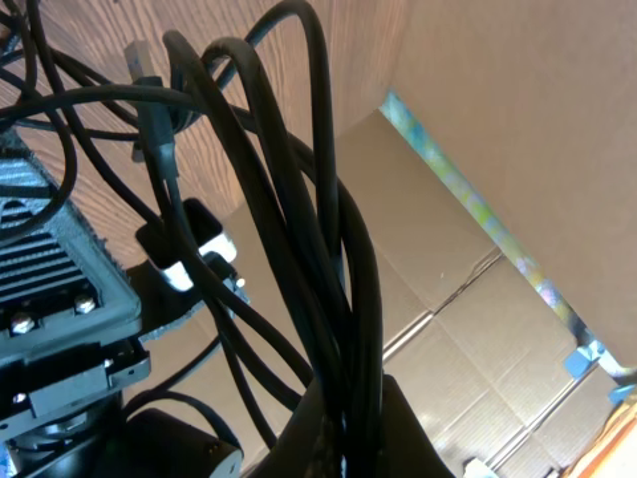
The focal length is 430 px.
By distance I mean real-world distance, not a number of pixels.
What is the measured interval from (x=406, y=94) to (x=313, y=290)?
0.896m

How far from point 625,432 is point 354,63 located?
2.960 ft

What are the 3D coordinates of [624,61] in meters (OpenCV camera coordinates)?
(0.341, -0.198, 0.445)

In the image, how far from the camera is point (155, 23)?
41.4cm

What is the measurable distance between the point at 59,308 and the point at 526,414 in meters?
0.917

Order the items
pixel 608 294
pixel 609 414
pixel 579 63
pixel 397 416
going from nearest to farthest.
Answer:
pixel 397 416, pixel 579 63, pixel 608 294, pixel 609 414

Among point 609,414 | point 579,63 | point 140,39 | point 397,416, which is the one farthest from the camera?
point 609,414

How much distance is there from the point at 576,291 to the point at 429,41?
0.550m

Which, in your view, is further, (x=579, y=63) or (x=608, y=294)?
(x=608, y=294)

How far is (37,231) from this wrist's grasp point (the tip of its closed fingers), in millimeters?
139

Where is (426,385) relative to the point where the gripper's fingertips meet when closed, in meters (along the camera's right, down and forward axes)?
(0.215, 0.268, 0.774)

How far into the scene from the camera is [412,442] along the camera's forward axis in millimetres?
62

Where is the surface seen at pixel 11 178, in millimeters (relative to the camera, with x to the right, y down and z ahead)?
(-105, -21, 159)

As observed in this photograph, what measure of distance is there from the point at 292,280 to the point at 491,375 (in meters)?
0.913

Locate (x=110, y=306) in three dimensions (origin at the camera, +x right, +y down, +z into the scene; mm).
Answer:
(-88, 29, 193)

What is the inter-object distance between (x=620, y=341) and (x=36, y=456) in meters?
0.911

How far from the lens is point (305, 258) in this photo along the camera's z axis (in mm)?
82

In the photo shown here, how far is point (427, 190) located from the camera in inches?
37.80

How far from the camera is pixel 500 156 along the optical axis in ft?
2.464

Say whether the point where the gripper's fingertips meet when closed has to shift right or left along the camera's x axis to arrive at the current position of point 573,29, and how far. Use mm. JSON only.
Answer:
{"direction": "right", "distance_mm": 291}

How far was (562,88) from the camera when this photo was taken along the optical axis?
0.539 m

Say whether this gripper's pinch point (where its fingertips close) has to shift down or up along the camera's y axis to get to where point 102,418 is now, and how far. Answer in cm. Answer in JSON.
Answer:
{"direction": "down", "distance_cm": 6.2}

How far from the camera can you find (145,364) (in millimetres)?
207

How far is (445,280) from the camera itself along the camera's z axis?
0.915m

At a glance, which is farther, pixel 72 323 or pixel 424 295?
pixel 424 295

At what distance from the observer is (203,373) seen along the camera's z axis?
0.879m

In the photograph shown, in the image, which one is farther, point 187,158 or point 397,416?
point 187,158
